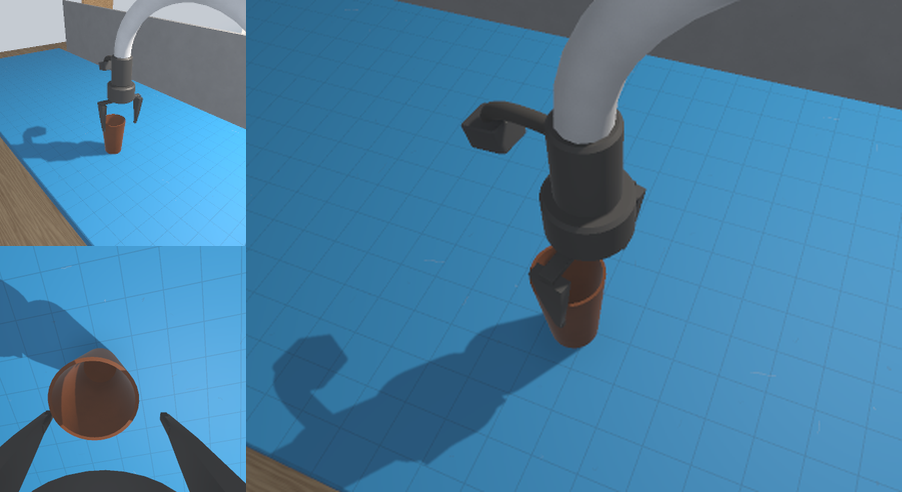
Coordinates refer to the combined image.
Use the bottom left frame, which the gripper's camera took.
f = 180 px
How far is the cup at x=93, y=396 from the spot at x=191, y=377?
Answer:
14.0 cm.
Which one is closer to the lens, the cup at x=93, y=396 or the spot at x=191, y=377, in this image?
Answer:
The cup at x=93, y=396.
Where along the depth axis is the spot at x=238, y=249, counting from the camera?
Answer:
21.6 cm.
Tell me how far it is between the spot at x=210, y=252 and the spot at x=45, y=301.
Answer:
20.3 cm.
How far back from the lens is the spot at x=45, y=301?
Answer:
21.3 cm.
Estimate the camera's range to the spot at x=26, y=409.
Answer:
25.0 cm.
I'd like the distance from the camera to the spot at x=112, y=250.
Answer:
20.5 cm.
